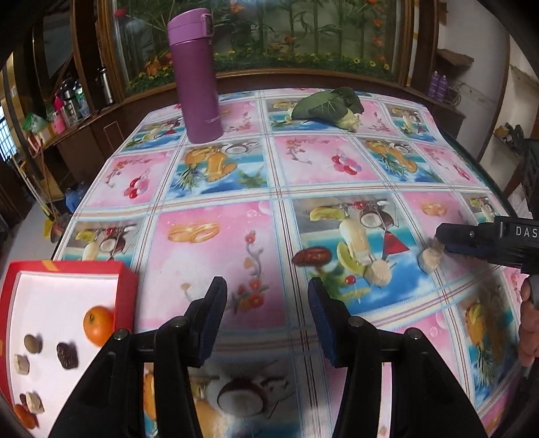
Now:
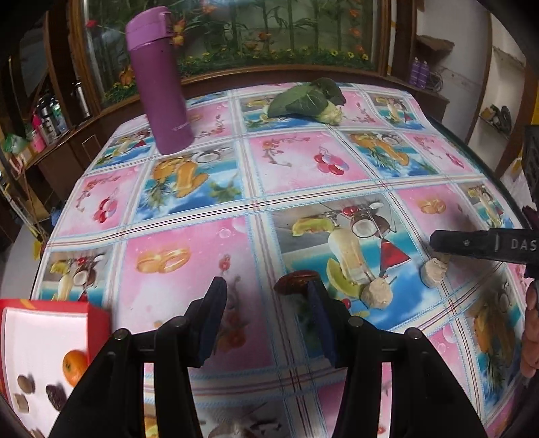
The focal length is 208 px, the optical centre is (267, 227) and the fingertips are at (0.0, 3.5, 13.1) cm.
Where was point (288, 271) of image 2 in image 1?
[304, 247]
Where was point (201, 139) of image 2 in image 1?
[230, 133]
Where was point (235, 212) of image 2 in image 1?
[261, 197]
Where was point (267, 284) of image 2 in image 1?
[286, 257]
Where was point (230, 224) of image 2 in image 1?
[256, 206]
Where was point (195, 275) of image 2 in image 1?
[223, 246]
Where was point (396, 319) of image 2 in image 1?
[394, 298]
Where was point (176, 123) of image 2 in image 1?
[208, 116]
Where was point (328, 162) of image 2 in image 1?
[344, 163]
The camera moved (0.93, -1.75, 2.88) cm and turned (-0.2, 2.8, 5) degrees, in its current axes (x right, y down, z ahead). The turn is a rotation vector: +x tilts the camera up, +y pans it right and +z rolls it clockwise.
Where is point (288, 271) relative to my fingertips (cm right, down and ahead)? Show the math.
In image 1: (304, 247)
Lens distortion: small
Corrected for the turn = (304, 247) rotated by (0.2, -2.8, -5) degrees = (295, 243)
Shift in y = 243 - 271 = -28 px
Pixels from centre = 243 - 227 = 16 px
Depth = (focal length × move down - pixels from centre × move ahead) / shift = (208 × (-1.75) - 16 × 2.88) / (-28) = (-364 - 46.08) / (-28) = -410.08 / (-28) = 14.6 cm
Right of the camera = (x - centre x) × depth / focal length = (288 - 267) × 14.6 / 208 = 1.5 cm
Down from the camera = (y - centre y) × depth / focal length = (271 - 227) × 14.6 / 208 = 3.1 cm
Offset = (right, down, depth) - fingertips = (1.5, 3.1, 14.6) - (0.0, 3.5, 13.1) = (1.5, -0.4, 1.5) cm
Between the fingers? no
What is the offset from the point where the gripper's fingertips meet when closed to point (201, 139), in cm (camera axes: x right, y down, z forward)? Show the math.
In image 1: (230, 133)
Lens distortion: too large to triangulate
Depth ≈ 29.1 cm
Right of the camera ≈ -10.1 cm
Down from the camera ≈ -13.7 cm
Offset = (right, down, depth) - fingertips = (-10.1, -13.7, 29.1) - (0.0, 3.5, 13.1) = (-10.1, -17.2, 16.0) cm
Between the fingers? no
